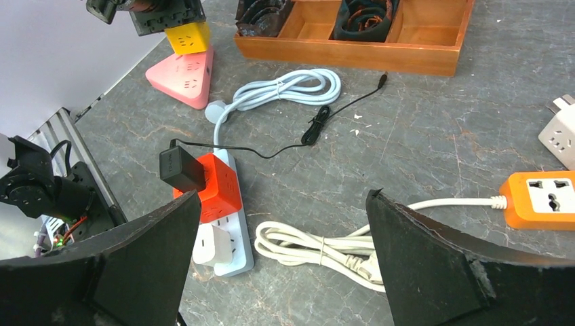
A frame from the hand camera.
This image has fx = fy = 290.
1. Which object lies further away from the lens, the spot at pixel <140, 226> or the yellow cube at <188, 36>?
the yellow cube at <188, 36>
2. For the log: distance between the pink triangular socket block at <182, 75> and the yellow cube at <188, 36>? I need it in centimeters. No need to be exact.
7 centimeters
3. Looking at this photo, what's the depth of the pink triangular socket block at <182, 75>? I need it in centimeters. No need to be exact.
52 centimeters
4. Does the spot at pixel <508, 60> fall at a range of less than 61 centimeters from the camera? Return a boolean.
true
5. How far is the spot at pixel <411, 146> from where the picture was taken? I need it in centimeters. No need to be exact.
36 centimeters
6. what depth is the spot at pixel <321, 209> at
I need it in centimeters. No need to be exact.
37 centimeters
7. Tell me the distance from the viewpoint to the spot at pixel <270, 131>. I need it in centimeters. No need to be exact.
45 centimeters
